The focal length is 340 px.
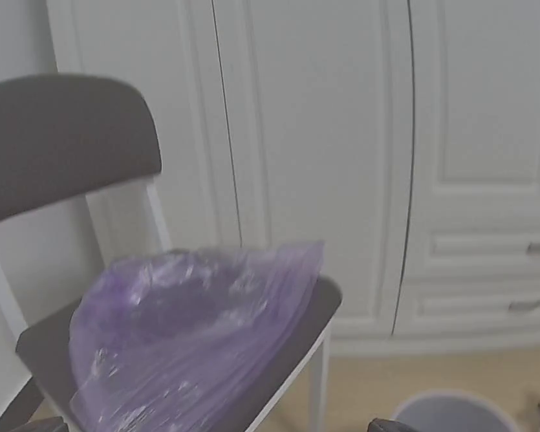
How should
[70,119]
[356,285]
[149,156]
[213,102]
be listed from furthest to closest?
[356,285], [213,102], [149,156], [70,119]

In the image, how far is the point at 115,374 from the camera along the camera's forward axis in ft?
0.818

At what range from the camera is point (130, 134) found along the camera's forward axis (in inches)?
22.57

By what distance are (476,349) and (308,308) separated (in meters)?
0.794

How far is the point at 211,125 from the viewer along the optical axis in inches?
28.45

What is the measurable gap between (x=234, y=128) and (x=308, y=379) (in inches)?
26.48

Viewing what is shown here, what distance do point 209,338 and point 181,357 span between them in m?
0.045

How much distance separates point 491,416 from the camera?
451 mm

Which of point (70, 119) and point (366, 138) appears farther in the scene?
point (366, 138)

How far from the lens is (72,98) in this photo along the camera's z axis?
475 mm

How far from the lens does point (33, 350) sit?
366mm

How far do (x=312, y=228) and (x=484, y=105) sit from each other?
48.0 cm

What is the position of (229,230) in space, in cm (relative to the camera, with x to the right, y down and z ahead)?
(-9.7, 3.4, 80.4)

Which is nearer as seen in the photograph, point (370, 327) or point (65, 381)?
point (65, 381)

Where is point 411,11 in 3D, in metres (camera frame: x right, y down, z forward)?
(0.299, -0.421, 0.628)

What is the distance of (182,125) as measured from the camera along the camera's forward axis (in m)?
0.724

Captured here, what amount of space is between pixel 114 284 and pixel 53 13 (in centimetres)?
69.8

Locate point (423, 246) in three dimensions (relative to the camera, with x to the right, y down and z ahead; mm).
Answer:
(376, 67, 793)

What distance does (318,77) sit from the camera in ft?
2.238

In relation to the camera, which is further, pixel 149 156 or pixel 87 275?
pixel 87 275

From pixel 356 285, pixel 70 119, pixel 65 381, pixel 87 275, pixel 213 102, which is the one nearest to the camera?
pixel 65 381

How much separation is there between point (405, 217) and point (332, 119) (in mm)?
281

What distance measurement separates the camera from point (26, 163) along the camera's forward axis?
0.409 m
